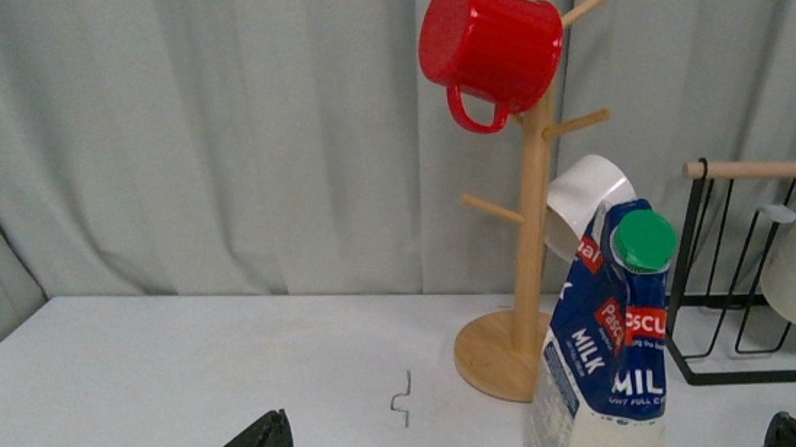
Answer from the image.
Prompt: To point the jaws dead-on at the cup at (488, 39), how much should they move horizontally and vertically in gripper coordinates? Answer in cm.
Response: Right: 0.6 centimetres, up: 2.9 centimetres

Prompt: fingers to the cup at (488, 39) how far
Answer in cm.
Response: 29.4 centimetres

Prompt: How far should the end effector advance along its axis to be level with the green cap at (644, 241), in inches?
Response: 6.9 inches

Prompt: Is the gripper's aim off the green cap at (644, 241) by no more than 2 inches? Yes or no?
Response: No

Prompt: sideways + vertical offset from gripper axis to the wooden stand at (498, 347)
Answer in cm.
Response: Right: 2.2 centimetres, down: 22.9 centimetres

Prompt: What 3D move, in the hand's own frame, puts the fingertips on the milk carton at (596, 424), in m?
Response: Right: 0.062 metres, down: 0.146 metres, forward: 0.157 metres

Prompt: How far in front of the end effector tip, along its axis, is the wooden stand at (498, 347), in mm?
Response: 346 millimetres

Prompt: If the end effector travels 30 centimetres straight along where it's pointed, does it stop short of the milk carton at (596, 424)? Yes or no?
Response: No

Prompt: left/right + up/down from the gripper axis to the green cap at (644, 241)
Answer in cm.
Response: Right: 7.7 centimetres, down: 4.7 centimetres

